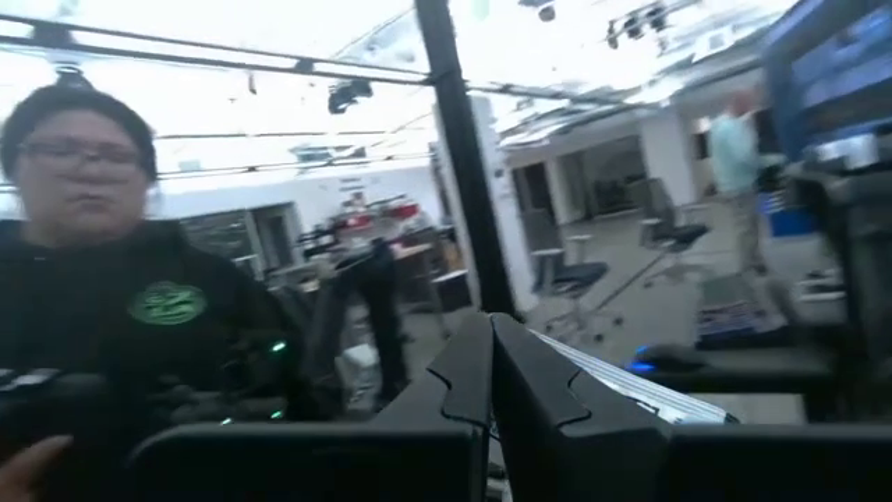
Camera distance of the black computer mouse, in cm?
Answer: That's 88.8 cm.
